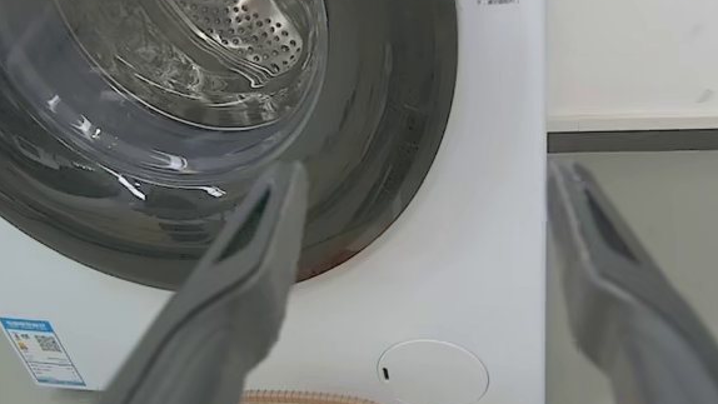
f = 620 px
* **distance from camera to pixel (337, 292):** 61.2 cm
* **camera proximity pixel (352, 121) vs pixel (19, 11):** pixel (352, 121)
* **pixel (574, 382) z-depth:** 72.4 cm
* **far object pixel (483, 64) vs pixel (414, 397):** pixel (414, 397)
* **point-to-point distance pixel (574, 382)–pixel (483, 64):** 44.6 cm
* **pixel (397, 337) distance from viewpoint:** 63.2 cm
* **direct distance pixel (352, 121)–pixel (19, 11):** 32.3 cm
